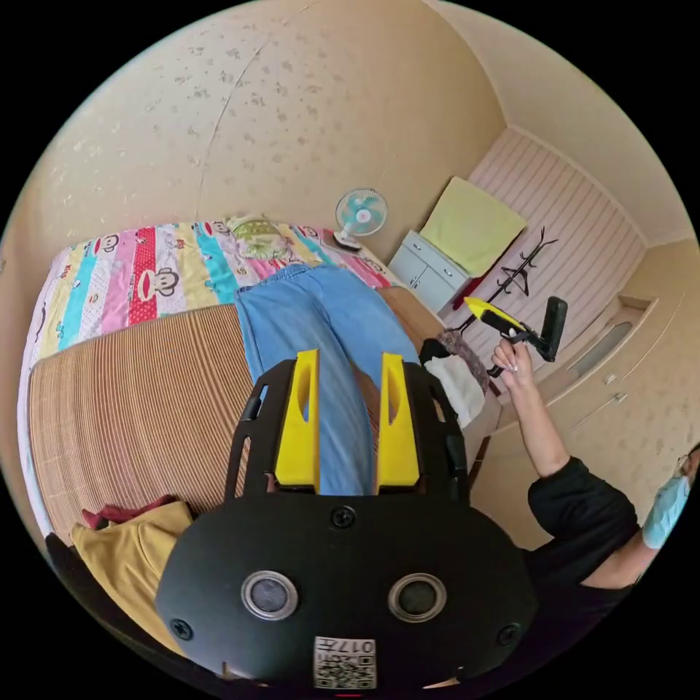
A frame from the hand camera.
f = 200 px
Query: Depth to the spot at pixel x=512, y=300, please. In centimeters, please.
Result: 213
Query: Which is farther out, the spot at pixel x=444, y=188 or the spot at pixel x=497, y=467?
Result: spot at pixel x=444, y=188
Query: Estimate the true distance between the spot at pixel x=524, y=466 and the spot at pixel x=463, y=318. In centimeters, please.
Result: 205
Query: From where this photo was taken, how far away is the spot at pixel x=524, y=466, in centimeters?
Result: 112
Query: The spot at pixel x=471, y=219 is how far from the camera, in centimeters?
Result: 183
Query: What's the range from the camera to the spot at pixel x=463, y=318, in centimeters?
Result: 261
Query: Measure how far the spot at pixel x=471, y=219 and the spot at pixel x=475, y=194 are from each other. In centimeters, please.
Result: 34
